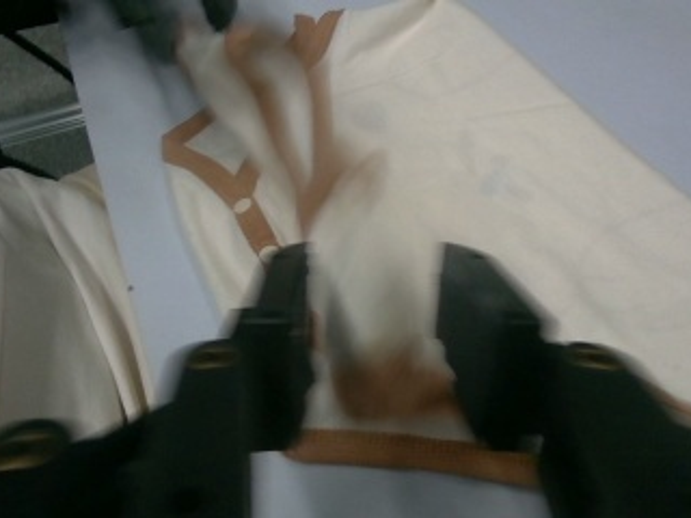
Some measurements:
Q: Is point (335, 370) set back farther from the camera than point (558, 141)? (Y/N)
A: N
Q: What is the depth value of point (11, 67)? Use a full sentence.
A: The distance from the camera to point (11, 67) comes out to 1393 mm.
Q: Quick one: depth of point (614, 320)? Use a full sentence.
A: Point (614, 320) has a depth from the camera of 186 mm.
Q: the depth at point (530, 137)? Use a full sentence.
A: The scene depth at point (530, 137) is 243 mm.
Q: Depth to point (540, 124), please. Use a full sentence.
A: The depth of point (540, 124) is 248 mm.
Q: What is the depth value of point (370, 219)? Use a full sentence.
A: The scene depth at point (370, 219) is 212 mm.
